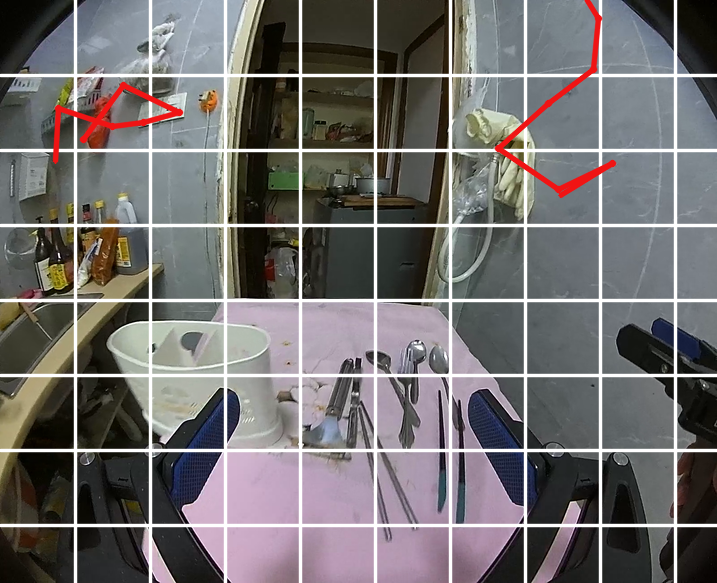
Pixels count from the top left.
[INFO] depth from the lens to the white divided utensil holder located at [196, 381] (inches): 8.2
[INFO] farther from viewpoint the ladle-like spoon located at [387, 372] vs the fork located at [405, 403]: ladle-like spoon
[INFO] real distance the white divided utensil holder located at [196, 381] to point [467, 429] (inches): 12.6
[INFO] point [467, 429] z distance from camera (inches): 12.5
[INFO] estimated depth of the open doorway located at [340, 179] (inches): 71.2
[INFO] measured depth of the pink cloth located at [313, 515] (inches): 8.2
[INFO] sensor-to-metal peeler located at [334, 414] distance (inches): 12.8
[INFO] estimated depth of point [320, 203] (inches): 53.8
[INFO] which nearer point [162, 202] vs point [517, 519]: point [517, 519]
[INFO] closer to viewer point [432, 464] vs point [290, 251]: point [432, 464]
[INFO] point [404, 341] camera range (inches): 19.1
